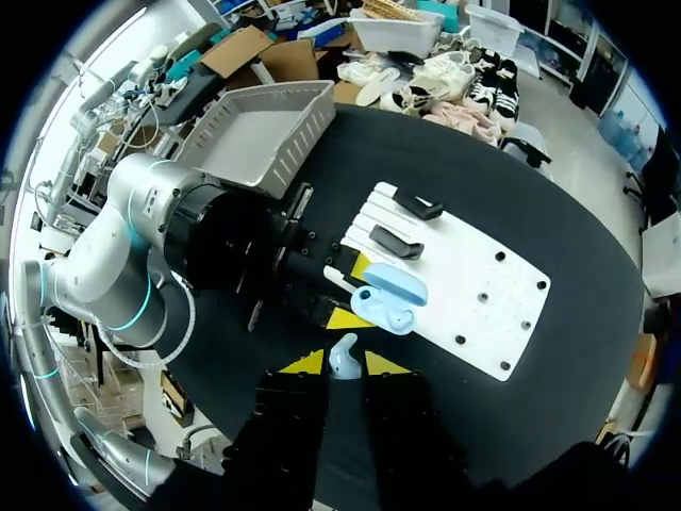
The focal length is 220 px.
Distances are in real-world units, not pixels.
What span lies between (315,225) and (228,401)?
34.9 centimetres

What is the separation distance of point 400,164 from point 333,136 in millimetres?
140

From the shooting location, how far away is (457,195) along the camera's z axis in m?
0.288

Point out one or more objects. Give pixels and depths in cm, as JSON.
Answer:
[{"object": "light blue earbud", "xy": [343, 356], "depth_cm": 9.4}]

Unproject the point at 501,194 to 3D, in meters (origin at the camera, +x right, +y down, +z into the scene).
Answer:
(0.239, -0.112, 0.270)

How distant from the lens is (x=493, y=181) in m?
0.276

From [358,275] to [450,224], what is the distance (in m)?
0.182

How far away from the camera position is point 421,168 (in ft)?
1.012

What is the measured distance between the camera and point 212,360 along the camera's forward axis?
0.335m

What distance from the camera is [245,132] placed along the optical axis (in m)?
0.433

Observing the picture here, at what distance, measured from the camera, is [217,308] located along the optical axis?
350 millimetres

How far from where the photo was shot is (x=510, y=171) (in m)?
0.271

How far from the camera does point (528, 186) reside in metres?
0.259

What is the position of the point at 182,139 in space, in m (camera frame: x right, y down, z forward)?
(-1.384, -1.085, 1.305)

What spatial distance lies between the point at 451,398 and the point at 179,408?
68.78 inches

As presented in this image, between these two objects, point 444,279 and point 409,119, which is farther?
point 409,119

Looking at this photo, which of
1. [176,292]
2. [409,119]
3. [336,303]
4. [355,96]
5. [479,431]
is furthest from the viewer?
[355,96]

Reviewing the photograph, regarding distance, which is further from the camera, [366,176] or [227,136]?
[227,136]
